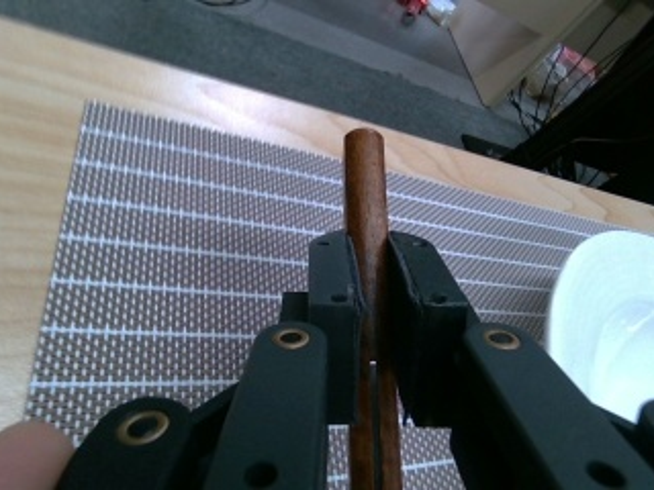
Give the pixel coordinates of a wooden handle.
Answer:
(368, 192)

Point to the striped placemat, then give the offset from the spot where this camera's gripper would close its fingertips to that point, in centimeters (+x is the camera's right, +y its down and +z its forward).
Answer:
(170,254), offset (-5.6, -0.5, 1.7)

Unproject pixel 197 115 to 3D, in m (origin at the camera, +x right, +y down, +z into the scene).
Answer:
(-0.048, -0.048, 0.163)

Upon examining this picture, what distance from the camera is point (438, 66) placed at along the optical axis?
182.1 cm

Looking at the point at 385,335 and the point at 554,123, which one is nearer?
the point at 385,335

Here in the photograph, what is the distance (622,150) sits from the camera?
52.34 inches

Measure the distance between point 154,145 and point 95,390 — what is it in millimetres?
80

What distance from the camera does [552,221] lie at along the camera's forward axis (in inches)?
9.51

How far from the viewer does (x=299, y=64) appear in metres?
1.372

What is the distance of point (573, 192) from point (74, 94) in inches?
10.53

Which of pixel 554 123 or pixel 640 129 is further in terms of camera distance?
pixel 554 123

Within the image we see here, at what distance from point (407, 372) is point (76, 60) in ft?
0.490

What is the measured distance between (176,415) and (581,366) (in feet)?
0.453

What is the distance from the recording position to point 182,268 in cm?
13.0

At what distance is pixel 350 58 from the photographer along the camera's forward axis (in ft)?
5.016

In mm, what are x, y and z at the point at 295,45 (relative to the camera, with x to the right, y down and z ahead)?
(-100, -636, 1414)

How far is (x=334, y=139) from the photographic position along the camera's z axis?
192mm

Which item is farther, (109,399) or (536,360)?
(109,399)

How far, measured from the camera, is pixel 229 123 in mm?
168
